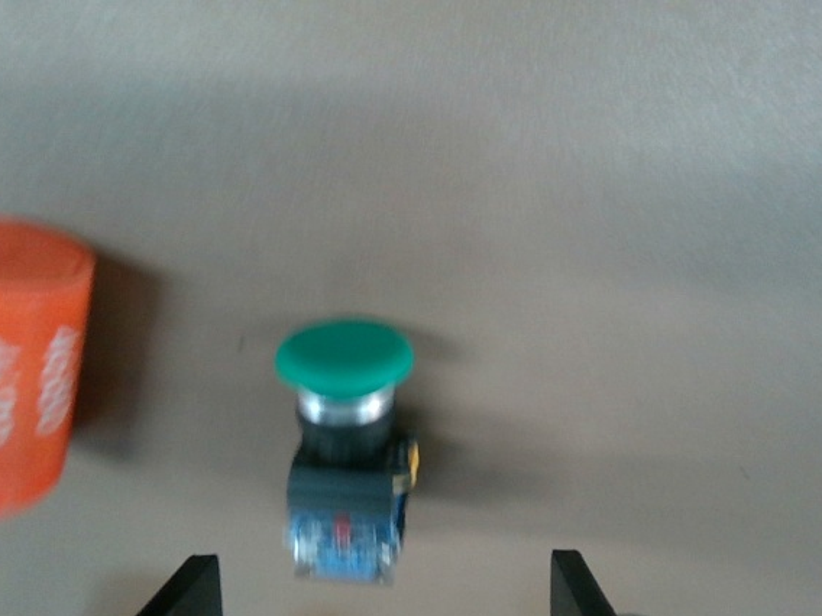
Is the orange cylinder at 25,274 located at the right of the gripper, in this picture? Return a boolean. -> False
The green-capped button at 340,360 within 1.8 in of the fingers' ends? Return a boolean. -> False
